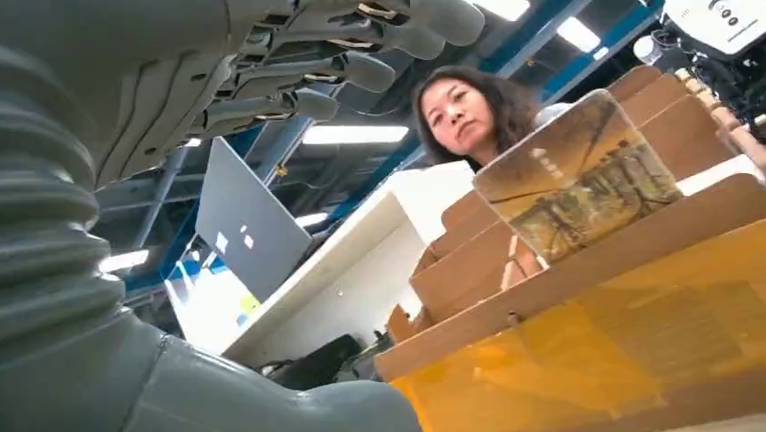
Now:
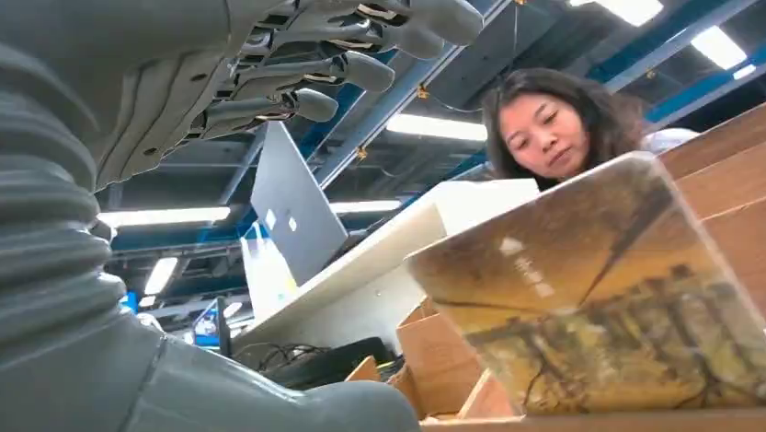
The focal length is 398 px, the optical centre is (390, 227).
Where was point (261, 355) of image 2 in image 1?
hidden
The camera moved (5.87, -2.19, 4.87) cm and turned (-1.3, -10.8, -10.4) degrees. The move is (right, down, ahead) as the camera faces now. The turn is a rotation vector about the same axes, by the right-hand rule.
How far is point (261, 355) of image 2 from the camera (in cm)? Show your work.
Same point in image 1: hidden, so can't triangulate
Estimated depth ≈ 95.1 cm
